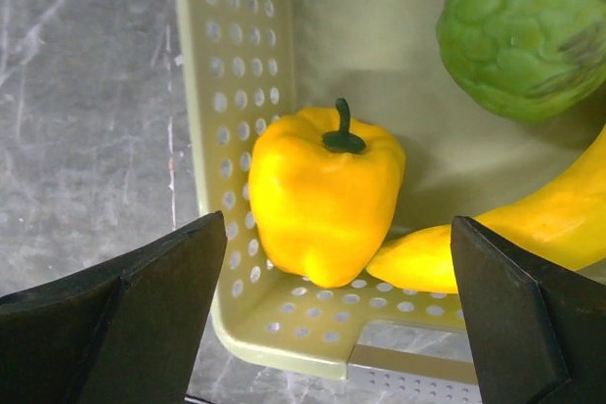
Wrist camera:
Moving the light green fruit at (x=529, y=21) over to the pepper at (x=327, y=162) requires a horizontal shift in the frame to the left.
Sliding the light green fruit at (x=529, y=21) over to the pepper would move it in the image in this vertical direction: down.
